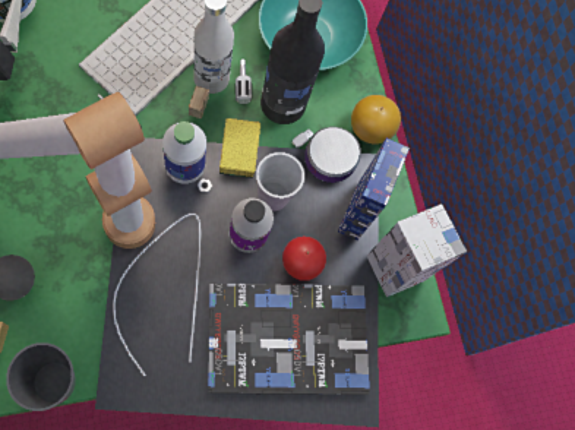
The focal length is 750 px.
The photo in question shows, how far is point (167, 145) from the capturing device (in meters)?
1.08

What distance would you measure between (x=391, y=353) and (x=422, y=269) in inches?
32.56

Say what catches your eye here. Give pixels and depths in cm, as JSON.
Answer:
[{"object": "can", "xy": [332, 154], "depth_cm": 118.4}, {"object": "box", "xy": [416, 250], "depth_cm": 99.3}, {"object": "keyboard", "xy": [179, 6], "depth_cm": 125.3}]

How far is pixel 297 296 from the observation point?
1134mm

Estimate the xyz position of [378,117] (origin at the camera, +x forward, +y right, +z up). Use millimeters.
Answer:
(1176, 140, 150)

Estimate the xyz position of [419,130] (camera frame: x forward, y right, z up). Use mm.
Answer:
(1837, 315, 202)

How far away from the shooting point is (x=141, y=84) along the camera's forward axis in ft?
3.95

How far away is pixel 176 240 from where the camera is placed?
3.772ft

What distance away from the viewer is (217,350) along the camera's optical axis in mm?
1096

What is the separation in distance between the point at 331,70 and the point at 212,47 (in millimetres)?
254

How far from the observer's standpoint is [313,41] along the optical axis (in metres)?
1.02

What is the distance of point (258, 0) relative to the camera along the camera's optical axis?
1.28 m

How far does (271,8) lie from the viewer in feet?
4.12
